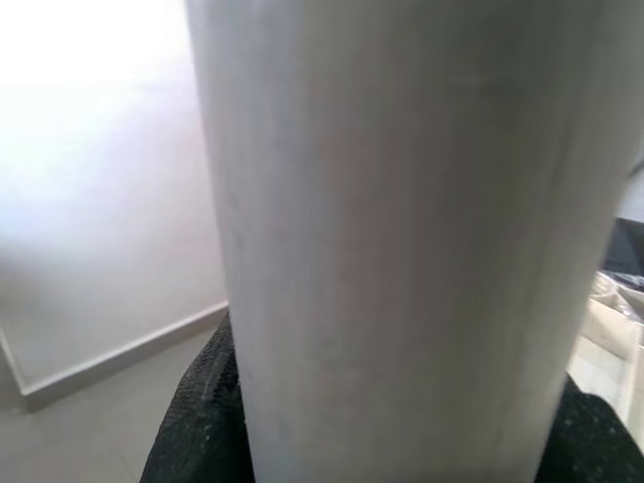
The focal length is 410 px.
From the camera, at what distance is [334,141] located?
0.041 m

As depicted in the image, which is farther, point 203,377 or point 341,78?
point 203,377

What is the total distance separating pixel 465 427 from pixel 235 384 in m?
0.035

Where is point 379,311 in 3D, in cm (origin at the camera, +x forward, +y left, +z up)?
(4.7, -0.6, -0.8)

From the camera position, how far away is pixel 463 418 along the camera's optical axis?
0.056 metres

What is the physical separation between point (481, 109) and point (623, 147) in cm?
1.9

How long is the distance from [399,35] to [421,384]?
40 mm

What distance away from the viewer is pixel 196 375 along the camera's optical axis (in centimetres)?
6.8

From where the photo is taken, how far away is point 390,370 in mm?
50

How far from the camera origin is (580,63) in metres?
0.038

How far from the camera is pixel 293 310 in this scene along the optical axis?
0.051 m

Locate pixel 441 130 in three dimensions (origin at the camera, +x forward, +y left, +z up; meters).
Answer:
(0.039, -0.011, 0.011)

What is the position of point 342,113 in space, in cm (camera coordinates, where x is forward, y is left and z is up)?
(4.0, -0.1, 1.3)

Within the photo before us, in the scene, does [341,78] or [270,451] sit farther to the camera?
[270,451]

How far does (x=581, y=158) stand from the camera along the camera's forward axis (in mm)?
43

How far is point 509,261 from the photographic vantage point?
46 mm

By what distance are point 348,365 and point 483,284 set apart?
1.9cm

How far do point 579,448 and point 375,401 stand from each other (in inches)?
1.29

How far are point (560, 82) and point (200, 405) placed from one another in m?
0.063

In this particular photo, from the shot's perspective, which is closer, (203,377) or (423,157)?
(423,157)

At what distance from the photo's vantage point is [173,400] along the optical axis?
6.5cm
